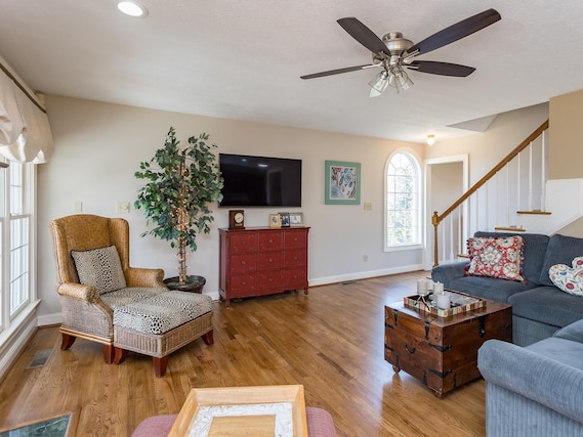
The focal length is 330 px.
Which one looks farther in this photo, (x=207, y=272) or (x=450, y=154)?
(x=450, y=154)

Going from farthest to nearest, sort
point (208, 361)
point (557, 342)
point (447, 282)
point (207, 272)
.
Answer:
1. point (207, 272)
2. point (447, 282)
3. point (208, 361)
4. point (557, 342)

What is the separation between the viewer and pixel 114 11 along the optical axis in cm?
192

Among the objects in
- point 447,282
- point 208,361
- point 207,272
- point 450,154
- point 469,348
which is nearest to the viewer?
point 469,348

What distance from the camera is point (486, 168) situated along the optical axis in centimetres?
502

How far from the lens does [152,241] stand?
3913 millimetres

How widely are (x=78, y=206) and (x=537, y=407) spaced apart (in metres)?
4.09

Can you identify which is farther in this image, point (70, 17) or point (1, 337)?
point (1, 337)

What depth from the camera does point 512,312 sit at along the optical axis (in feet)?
8.58

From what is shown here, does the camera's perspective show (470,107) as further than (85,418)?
Yes

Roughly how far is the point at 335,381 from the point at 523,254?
7.60 feet

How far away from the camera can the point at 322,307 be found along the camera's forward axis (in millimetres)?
3982

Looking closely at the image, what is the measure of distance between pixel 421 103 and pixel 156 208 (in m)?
3.09

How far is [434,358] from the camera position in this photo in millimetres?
2056

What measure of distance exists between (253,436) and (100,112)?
370 centimetres

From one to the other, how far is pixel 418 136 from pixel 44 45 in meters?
4.88

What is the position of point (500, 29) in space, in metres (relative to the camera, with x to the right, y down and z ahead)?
(1.33, -1.21, 2.04)

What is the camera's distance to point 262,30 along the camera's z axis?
2.10m

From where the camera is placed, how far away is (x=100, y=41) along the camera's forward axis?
2.27 m

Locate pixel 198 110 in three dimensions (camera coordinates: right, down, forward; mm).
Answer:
(-1106, -1294, 3905)

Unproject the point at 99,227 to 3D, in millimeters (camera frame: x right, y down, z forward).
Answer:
(-1849, 89, 3195)

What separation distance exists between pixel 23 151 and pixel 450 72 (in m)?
3.12

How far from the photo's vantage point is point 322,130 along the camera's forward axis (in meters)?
4.94
